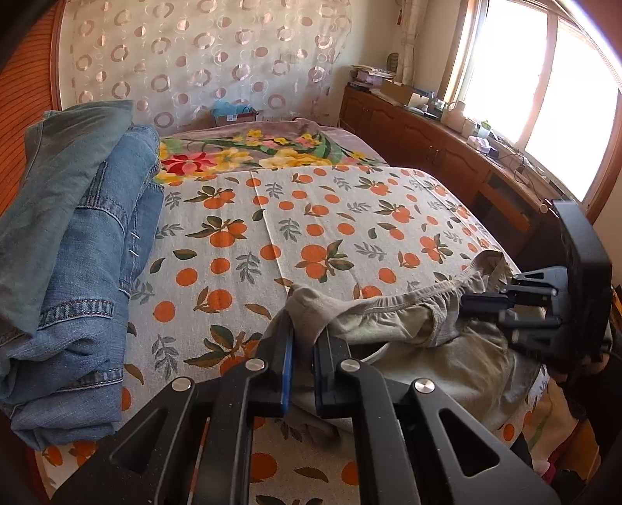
What's the range from the camera to the spot at pixel [113, 255]? 12.6 centimetres.
Is the spot at pixel [199, 140] nearer the camera than the spot at pixel [118, 172] is? No.
Roughly how much farther back than the spot at pixel [342, 450] is the spot at pixel [444, 197]? 26.9 centimetres.
From where the camera sits, does the spot at pixel [303, 107] lie nearer than the spot at pixel [218, 73]? No.
What's the 3D distance the spot at pixel [444, 197] to the spot at pixel [303, 107]? 188.4 centimetres.
how far away is the spot at pixel [199, 140] from the spot at pixel [113, 255] 109.4 centimetres.
